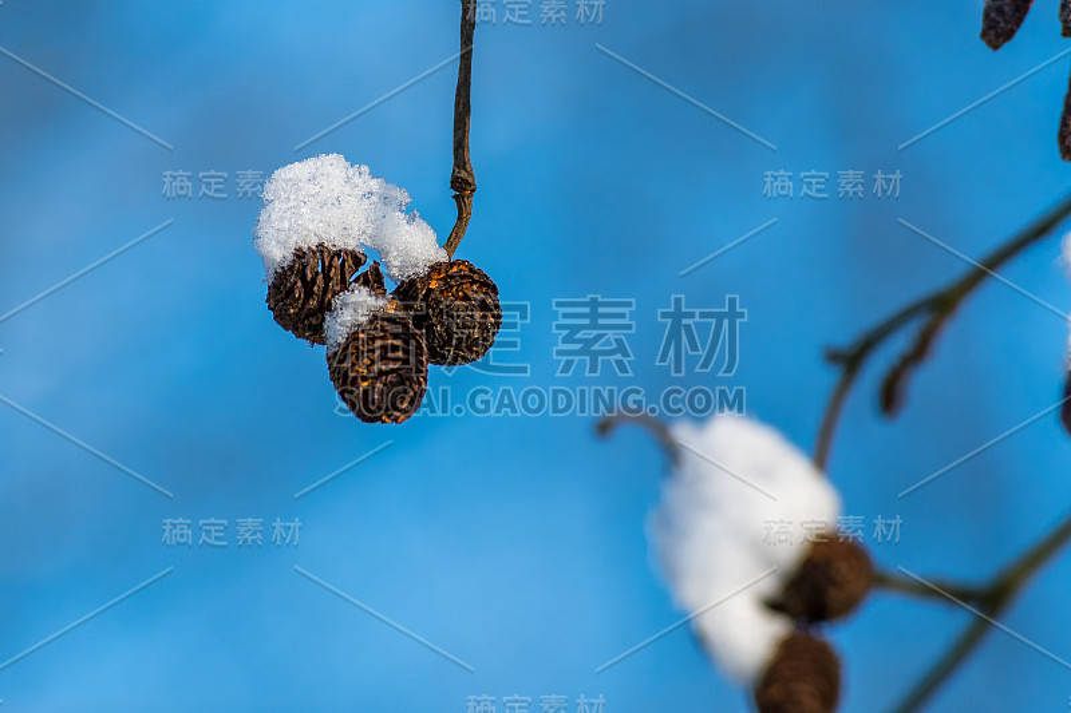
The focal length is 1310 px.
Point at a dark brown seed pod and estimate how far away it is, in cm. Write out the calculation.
Pixel: (380, 368)
Edges: (374, 422), (388, 307)
Size in pixels = sqrt((388 - 374)^2 + (422 - 307)^2) = 116 px
Physical size ≈ 1.3 cm
Distance from the camera = focal length * physical size / size in pixels = 1310 * 1.3 / 116 = 14.7 cm
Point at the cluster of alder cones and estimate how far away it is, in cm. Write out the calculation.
Pixel: (391, 329)
Edges: (268, 305), (493, 343)
Size in pixels = sqrt((493 - 268)^2 + (343 - 305)^2) = 228 px
Physical size ≈ 2.8 cm
Distance from the camera = focal length * physical size / size in pixels = 1310 * 2.8 / 228 = 16.1 cm
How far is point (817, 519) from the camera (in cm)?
7.7
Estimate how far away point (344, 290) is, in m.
0.16
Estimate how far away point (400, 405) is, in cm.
15.2
